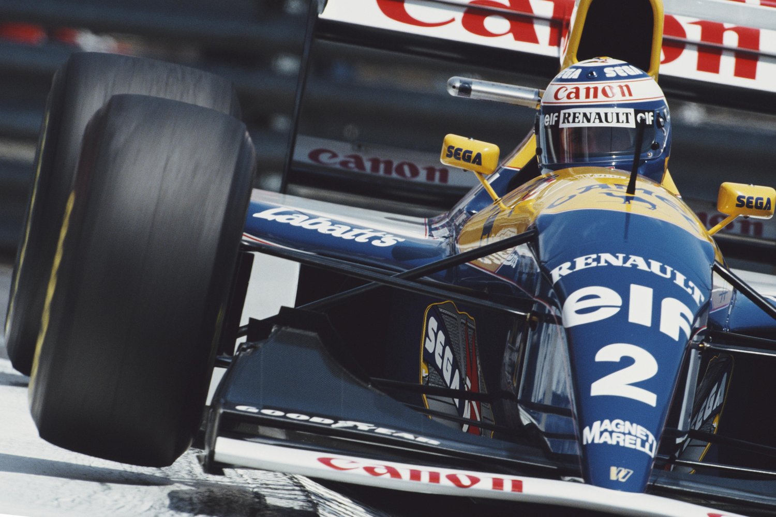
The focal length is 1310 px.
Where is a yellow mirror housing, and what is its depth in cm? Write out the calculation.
Pixel: (469, 154)
Endpoints: (442, 147), (497, 161)
Size in the image = √((497 - 442)² + (161 - 147)²) = 57 px
Real size ≈ 12.4 cm
Distance from the camera = focal length × real size / size in the image = 1310 × 12.4 / 57 = 285.0 cm
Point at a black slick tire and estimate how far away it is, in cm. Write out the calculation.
Pixel: (142, 280)
Endpoints: (102, 457), (179, 104)
Size in the image = √((179 - 102)² + (457 - 104)²) = 361 px
Real size ≈ 57.0 cm
Distance from the camera = focal length × real size / size in the image = 1310 × 57.0 / 361 = 206.8 cm
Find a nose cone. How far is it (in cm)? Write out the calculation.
Pixel: (623, 330)
Endpoints: (623, 214), (625, 490)
Size in the image = √((625 - 623)² + (490 - 214)²) = 276 px
Real size ≈ 46.5 cm
Distance from the camera = focal length × real size / size in the image = 1310 × 46.5 / 276 = 220.7 cm
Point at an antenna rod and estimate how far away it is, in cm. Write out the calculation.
Pixel: (636, 156)
Endpoints: (630, 195), (644, 117)
Size in the image = √((644 - 630)² + (195 - 117)²) = 79 px
Real size ≈ 14.6 cm
Distance from the camera = focal length × real size / size in the image = 1310 × 14.6 / 79 = 242.1 cm
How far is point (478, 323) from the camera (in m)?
2.633
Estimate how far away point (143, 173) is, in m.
2.055
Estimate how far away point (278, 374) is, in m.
2.193
